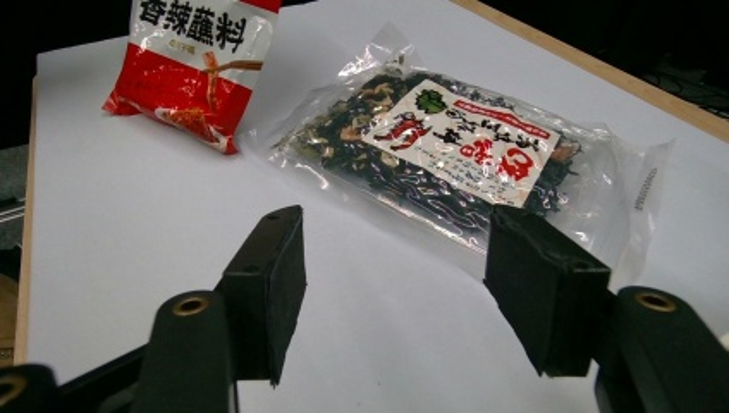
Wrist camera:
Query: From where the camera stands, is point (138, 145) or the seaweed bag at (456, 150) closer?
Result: seaweed bag at (456, 150)
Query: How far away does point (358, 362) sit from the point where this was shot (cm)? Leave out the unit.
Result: 19.1
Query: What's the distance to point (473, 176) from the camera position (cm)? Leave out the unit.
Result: 25.4
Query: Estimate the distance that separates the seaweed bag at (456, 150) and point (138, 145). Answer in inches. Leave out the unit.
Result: 10.1
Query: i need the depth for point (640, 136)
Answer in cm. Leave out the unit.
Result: 31.6
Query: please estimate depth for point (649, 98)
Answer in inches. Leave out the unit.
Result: 15.1
